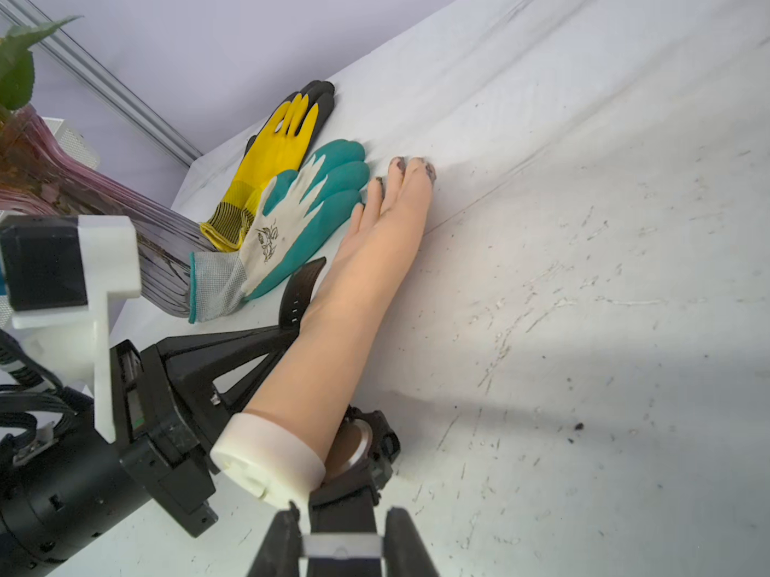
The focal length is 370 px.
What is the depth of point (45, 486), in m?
0.166
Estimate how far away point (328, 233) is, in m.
0.322
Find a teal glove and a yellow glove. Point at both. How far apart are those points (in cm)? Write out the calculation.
Teal glove: pixel (310, 196), depth ≈ 33.1 cm
Yellow glove: pixel (277, 151), depth ≈ 43.8 cm
Gap across the image ≈ 9.6 cm
Depth gap = 43.8 − 33.1 = 10.7 cm
Distance = √(gap across the image² + depth gap²) = √(9.6² + 10.7²) = 14.4 cm
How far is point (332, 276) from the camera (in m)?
0.225
